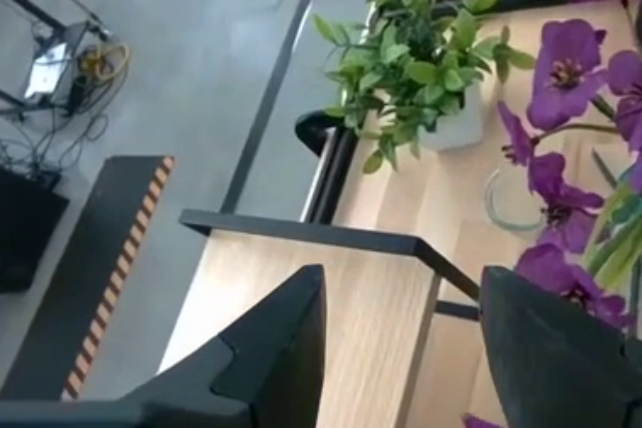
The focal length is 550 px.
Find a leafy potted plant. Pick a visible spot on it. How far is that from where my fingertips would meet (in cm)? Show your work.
Where the fingertips would meet: at (405, 290), depth: about 11.0 cm
Leafy potted plant: at (423, 72), depth: about 40.3 cm
Forward = object depth - fingertip depth = 40.3 - 11.0 = 29.3 cm
Right of the fingertips: about 4.0 cm
Down from the fingertips: about -10.8 cm
Straight-line distance = sqrt(forward^2 + right^2 + down^2) = sqrt(29.3^2 + 4.0^2 + (-10.8)^2) = 31.5 cm
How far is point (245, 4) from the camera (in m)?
2.527
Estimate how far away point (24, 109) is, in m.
2.933
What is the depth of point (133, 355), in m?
1.919
